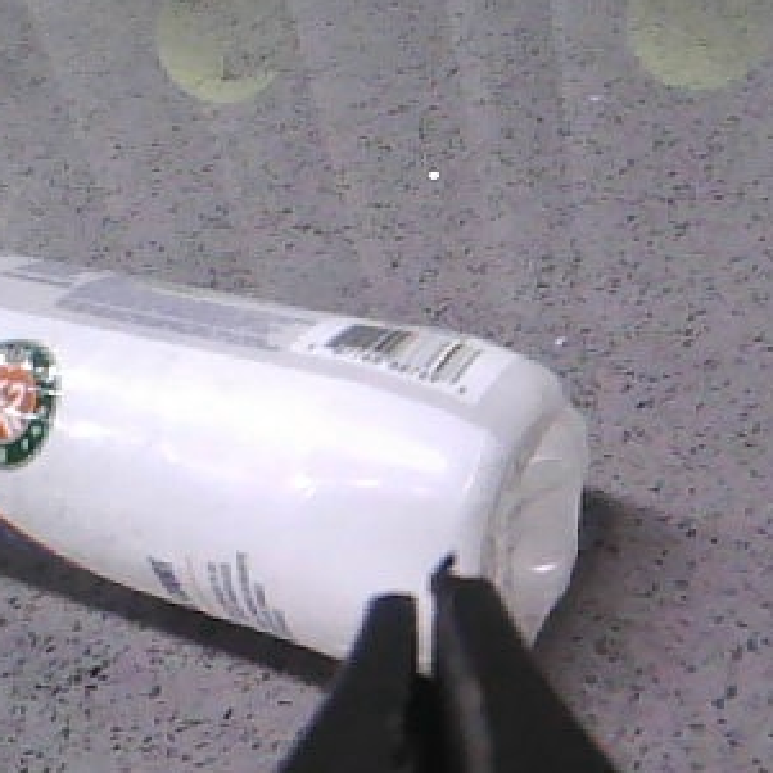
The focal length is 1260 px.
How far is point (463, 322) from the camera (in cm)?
38.3
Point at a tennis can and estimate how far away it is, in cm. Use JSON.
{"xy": [268, 466], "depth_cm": 24.9}
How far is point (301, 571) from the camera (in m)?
0.243
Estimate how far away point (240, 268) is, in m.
0.425
